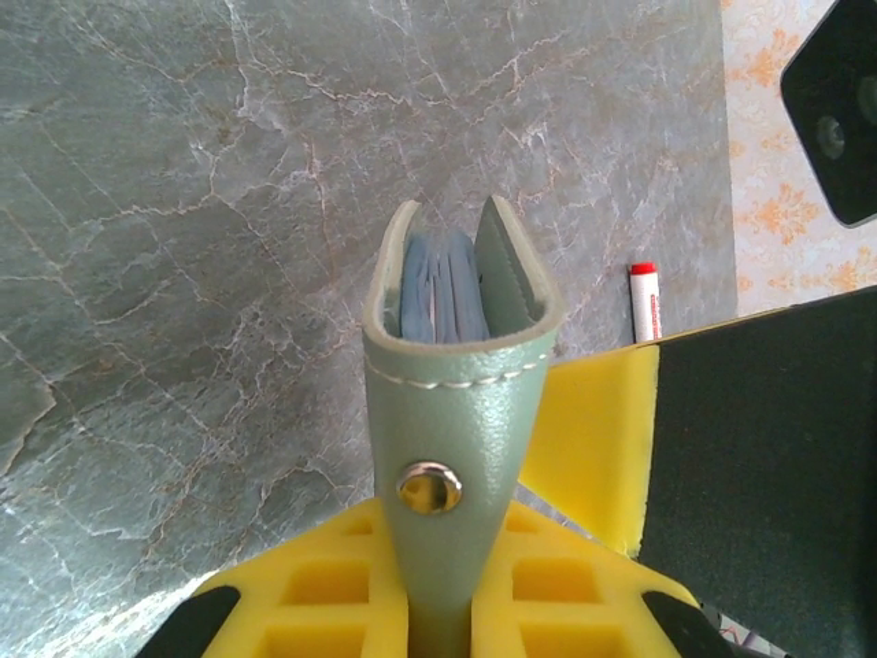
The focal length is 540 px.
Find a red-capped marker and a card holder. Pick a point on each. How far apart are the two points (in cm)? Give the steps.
Red-capped marker: pixel (644, 273), depth ≈ 31.8 cm
Card holder: pixel (452, 405), depth ≈ 5.1 cm
Offset across the image ≈ 13.0 cm
Depth offset = 31.8 - 5.1 = 26.7 cm
Straight-line distance = √(offset across the image² + depth offset²) = √(13.0² + 26.7²) = 29.7 cm
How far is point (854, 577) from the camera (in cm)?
7.6
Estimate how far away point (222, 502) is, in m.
0.14
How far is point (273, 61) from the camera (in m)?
0.15
